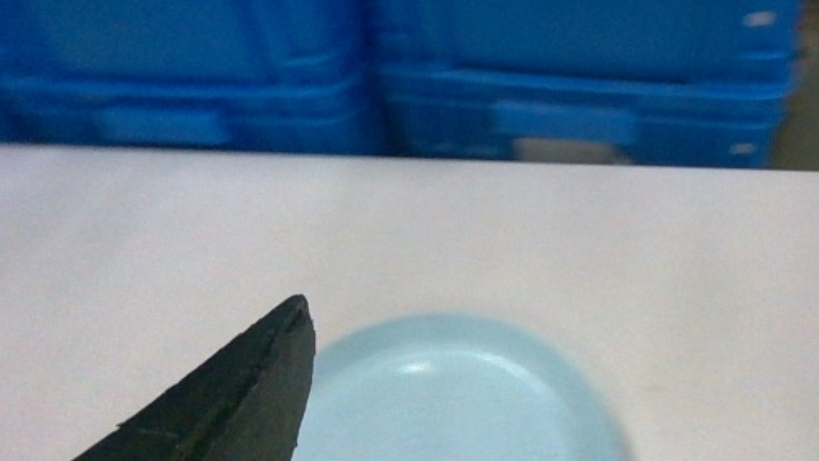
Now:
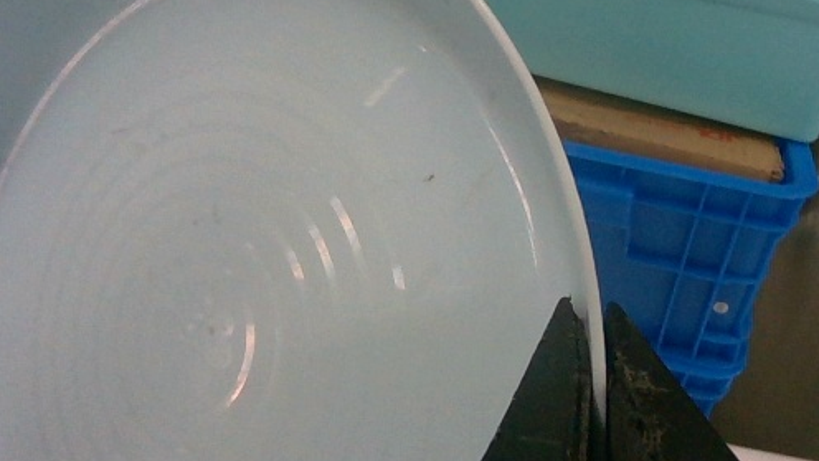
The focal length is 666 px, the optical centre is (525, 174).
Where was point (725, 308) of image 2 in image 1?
[762, 18]
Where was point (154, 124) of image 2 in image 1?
out of view
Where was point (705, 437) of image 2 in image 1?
on the gripper
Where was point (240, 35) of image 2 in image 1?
out of view
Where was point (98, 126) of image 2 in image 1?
out of view
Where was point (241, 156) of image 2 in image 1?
out of view
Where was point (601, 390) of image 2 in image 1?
on the gripper
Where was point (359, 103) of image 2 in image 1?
out of view
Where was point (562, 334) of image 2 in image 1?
on the gripper
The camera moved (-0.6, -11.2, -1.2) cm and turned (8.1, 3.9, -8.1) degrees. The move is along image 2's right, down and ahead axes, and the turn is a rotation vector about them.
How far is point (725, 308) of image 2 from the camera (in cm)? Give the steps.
In image 1: (762, 18)
Lens distortion: small
Corrected for the turn = (762, 18) rotated by (-8.1, -3.9, 8.1) degrees = (720, 147)
Shift in y = 147 - 308 = -161 px
Pixels from centre = 147 - 174 = -27 px
Depth = (focal length * move down - pixels from centre * move ahead) / shift = (666 * (-11.2) - (-27) * (-1.2)) / (-161) = (-7459.2 - 32.4) / (-161) = -7491.6 / (-161) = 46.5 cm
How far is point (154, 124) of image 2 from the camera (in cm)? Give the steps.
In image 1: out of view, so can't triangulate
Estimated depth ~ 14.2 cm
